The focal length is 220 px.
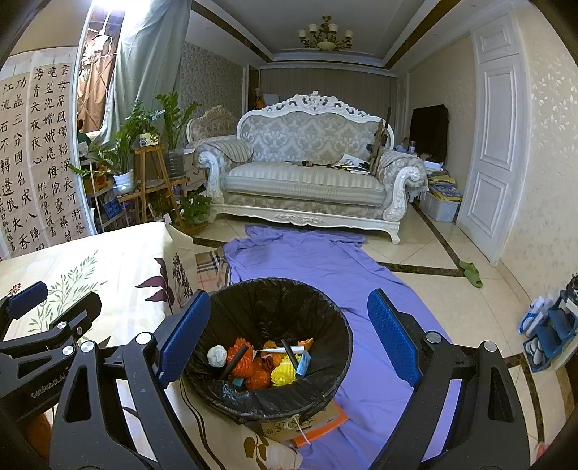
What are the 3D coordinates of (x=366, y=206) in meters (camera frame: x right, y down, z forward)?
(0.575, -0.198, 1.596)

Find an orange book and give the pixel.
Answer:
(310, 426)

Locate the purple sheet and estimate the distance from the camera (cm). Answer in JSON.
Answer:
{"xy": [325, 260], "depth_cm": 142.8}

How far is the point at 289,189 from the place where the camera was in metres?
1.63

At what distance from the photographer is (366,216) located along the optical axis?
64.19 inches

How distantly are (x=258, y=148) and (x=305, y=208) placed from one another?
0.93m

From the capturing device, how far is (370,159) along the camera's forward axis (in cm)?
188.7

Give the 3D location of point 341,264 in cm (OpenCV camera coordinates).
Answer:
(33.0, 19.7, 139.9)

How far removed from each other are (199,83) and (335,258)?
336.6cm

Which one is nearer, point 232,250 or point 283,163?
point 232,250

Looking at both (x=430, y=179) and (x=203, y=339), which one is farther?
(x=430, y=179)

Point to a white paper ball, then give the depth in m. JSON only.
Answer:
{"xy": [216, 355], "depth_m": 0.338}

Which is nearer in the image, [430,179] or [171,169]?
[171,169]

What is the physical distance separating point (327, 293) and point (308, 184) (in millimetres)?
805

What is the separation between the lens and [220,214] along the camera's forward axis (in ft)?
6.57

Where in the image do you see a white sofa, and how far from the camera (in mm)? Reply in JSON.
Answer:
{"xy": [307, 173], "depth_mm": 1624}

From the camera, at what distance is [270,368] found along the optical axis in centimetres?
37.9

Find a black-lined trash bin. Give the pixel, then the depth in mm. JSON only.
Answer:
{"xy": [325, 318], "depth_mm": 378}

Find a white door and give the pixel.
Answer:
[498,137]

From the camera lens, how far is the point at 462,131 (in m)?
1.89

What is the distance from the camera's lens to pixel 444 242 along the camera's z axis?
5.649ft

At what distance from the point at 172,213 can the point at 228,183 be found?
508 mm

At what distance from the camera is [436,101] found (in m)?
2.46
